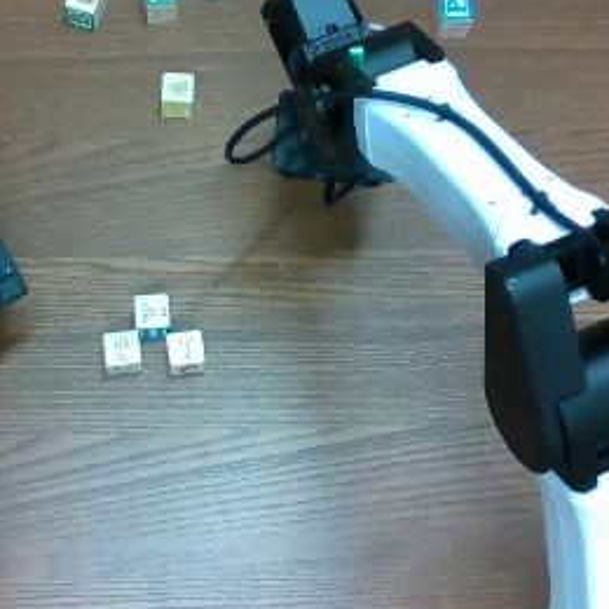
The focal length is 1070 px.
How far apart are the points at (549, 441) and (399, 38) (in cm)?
28.7
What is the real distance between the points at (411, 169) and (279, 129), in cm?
23.9
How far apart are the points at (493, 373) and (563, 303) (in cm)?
7.0
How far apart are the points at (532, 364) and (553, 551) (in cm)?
17.9
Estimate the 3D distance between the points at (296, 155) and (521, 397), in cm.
36.3
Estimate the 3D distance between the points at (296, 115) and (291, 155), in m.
0.03
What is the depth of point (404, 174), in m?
0.66
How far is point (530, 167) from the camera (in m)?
0.58
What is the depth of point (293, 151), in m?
0.87
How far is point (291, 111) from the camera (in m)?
0.87
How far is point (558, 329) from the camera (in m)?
0.53
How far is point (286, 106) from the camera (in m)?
0.87
